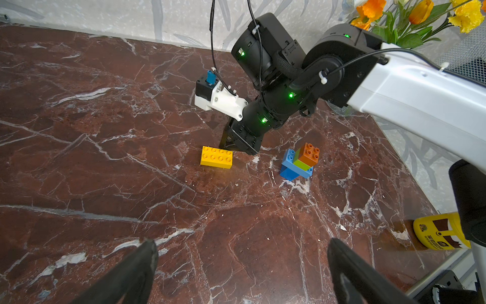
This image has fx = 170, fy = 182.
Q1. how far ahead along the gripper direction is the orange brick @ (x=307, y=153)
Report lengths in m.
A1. 0.227 metres.

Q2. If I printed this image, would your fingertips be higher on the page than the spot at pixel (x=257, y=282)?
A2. Yes.

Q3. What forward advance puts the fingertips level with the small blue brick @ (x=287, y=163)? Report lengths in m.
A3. 0.250 metres.

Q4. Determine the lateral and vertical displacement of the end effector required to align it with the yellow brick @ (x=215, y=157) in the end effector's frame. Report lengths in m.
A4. 0.055 metres to the left; 0.081 metres down.

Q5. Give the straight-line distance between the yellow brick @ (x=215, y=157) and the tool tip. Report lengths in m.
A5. 0.261 metres.

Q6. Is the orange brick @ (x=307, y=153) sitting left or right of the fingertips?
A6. Right.

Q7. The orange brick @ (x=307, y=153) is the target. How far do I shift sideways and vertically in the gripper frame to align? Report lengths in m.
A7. 0.126 metres to the right; 0.064 metres down.

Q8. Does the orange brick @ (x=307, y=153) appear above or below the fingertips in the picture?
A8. Above.

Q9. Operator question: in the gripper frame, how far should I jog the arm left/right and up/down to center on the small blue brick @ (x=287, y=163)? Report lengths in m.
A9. 0.097 metres to the right; 0.097 metres down.

